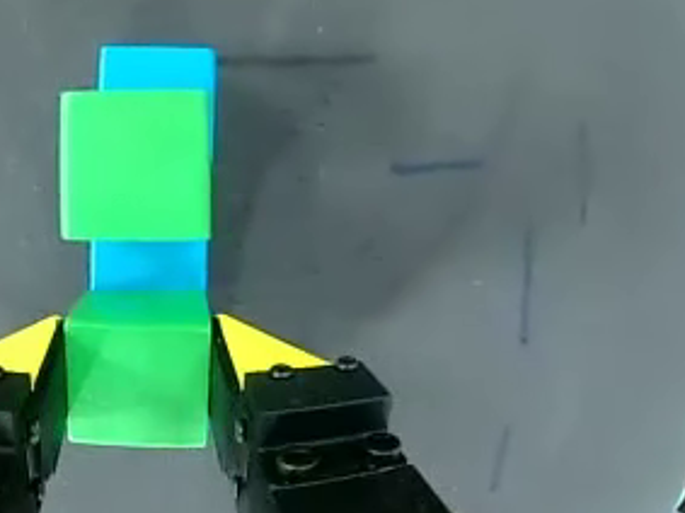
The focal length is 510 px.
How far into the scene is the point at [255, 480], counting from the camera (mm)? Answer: 71
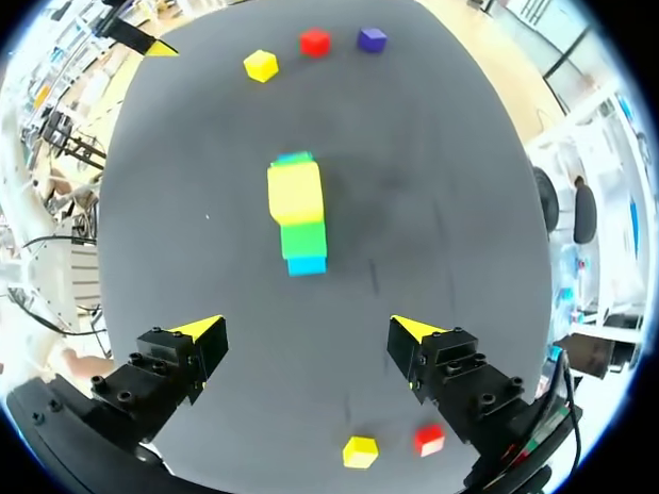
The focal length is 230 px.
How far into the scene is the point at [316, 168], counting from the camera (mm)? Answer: 126
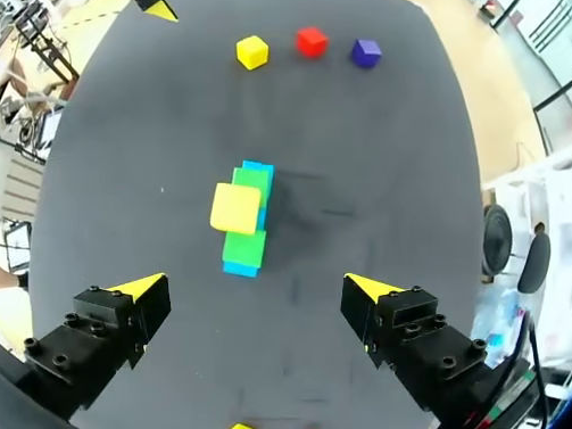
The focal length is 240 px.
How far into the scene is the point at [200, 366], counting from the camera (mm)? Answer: 219
